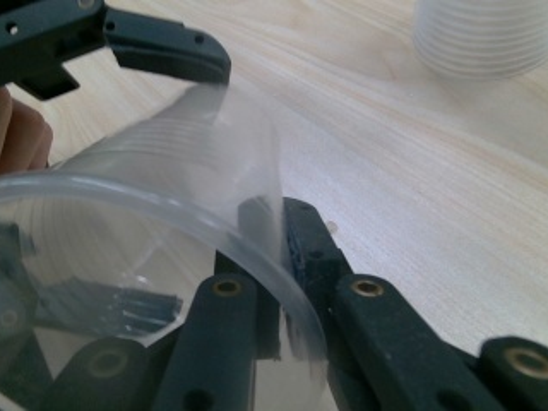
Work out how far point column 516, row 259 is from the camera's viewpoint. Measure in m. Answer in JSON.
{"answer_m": 0.157}
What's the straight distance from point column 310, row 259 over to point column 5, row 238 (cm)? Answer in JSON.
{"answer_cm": 7.5}
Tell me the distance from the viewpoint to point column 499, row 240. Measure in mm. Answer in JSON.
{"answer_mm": 161}
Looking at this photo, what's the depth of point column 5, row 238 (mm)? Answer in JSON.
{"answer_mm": 87}
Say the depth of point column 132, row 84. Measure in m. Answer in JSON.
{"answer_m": 0.266}
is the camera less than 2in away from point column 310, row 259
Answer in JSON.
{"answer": false}
